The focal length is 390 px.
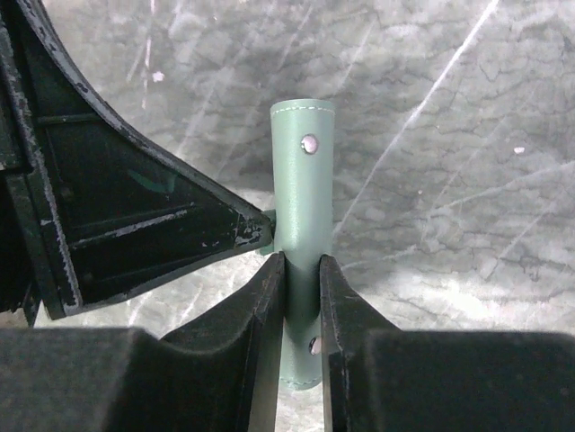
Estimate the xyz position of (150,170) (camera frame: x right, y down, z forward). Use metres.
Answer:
(-0.049, -0.016, 0.145)

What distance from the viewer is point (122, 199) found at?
0.468ft

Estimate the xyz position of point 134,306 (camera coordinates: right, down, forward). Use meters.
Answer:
(-0.105, 0.062, 0.276)

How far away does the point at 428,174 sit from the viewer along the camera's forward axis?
0.188 m

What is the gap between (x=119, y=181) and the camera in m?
0.141

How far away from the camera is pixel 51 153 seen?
0.127 metres

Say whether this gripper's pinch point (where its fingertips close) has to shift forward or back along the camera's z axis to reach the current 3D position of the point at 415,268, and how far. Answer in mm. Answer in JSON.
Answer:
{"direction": "forward", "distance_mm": 48}

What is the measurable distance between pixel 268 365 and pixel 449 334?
0.214 feet

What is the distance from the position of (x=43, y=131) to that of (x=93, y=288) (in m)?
0.054

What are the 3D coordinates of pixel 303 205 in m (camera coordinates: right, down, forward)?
(0.006, -0.003, 0.130)

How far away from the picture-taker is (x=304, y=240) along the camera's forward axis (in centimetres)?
13.3

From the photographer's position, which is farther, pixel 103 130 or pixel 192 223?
pixel 192 223

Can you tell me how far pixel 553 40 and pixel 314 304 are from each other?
15.2cm

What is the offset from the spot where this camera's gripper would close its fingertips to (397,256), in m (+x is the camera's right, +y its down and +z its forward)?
(0.052, 0.003, 0.051)

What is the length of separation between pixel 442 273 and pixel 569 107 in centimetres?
9.4

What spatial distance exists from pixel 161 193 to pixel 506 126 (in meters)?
0.152

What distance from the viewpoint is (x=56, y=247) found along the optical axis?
123mm

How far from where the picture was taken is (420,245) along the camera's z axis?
7.67 inches

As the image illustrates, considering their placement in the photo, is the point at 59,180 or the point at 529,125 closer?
the point at 59,180

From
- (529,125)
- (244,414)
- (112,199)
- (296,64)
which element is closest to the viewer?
(244,414)

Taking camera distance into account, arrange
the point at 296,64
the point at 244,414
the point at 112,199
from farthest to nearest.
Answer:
the point at 296,64
the point at 112,199
the point at 244,414

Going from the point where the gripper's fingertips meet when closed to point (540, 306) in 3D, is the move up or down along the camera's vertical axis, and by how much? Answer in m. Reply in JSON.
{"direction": "down", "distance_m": 0.025}

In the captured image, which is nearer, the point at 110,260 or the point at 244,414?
the point at 244,414

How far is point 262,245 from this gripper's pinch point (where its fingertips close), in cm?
3.2

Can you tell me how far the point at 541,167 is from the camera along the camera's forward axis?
168 mm

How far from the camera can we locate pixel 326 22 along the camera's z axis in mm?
194

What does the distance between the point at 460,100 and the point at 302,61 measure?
82 mm
